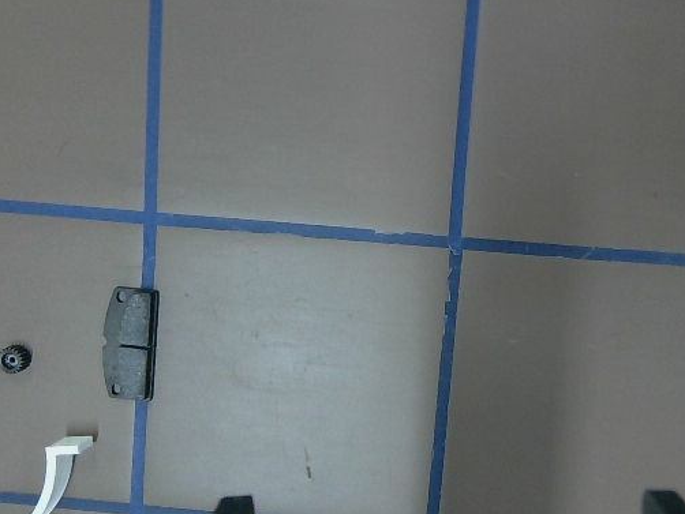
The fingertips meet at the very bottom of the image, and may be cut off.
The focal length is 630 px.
is the block at pixel (133, 344) on the gripper's right side
No
if the hand moves 51 cm straight ahead, does it still fall short of the block at pixel (133, 344)
No
